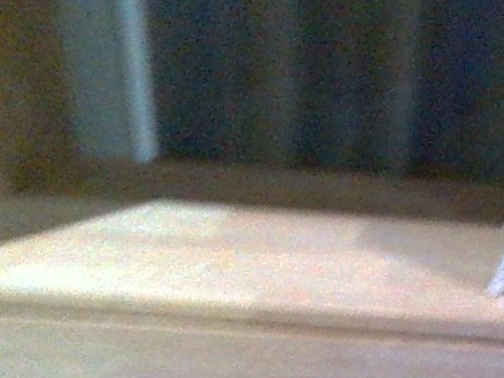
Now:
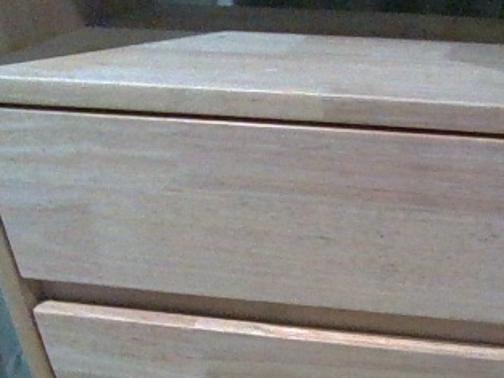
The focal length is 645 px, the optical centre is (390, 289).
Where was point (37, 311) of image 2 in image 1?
out of view
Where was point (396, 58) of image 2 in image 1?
[314, 244]
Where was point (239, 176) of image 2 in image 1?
[171, 367]
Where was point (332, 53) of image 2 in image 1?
[255, 237]
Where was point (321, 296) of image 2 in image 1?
out of view
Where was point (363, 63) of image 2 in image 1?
[284, 251]
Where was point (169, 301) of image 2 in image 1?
out of view
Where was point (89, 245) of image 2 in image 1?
out of view
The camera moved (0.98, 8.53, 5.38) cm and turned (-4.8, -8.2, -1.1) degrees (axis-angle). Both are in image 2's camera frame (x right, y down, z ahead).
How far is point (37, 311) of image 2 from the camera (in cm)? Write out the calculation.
Match in image 1: out of view, so can't triangulate
Estimated depth ≈ 49.7 cm
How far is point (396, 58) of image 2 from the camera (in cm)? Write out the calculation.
Match in image 1: (314, 244)
Lens distortion: small
Corrected for the turn = (314, 244) rotated by (4.8, 8.2, 1.1) degrees = (408, 189)
Shift in y = 189 − 58 = 131 px
Pixels from centre = 189 − 289 = -100 px
Depth = (focal length × move down − pixels from centre × move ahead) / shift = (645 × 8.53 − (-100) × 5.38) / 131 = (5501.85 − (-538)) / 131 = 6039.85 / 131 = 46.1 cm
